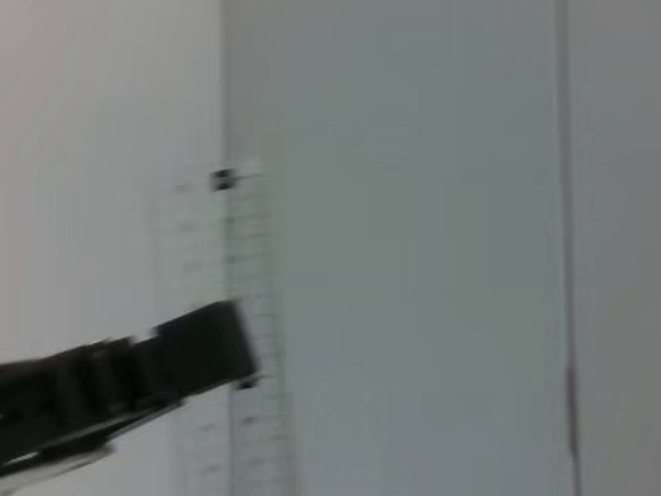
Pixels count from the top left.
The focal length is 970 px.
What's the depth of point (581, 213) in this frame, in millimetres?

~534 mm

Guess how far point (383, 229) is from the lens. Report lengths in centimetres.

~68.0 cm

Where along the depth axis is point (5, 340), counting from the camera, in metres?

~0.757 m

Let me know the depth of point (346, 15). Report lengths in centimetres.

~72.1 cm

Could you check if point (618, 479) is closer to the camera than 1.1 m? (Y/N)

Y

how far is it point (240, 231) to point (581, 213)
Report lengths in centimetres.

~37.8 cm

